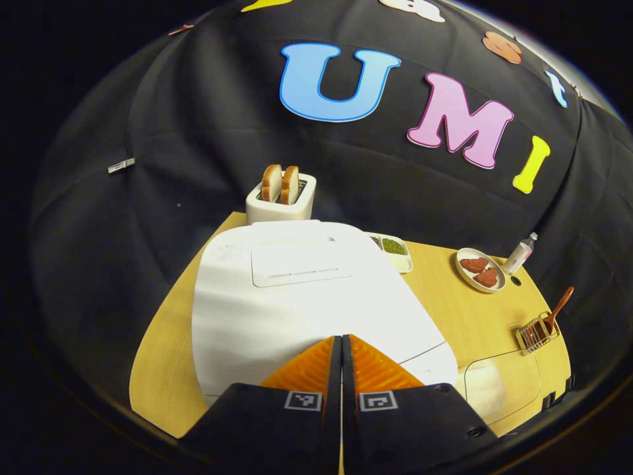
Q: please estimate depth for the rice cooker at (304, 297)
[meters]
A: The rice cooker at (304, 297) sits about 0.201 m away.
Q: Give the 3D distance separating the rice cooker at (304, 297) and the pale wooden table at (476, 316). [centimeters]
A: Around 47.4 cm.
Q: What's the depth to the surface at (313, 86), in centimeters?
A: 42.1 cm.
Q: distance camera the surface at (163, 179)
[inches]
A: Depth: 22.7 in.
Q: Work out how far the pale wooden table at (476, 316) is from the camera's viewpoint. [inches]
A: Somewhere near 15.0 in.
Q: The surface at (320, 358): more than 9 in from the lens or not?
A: No.
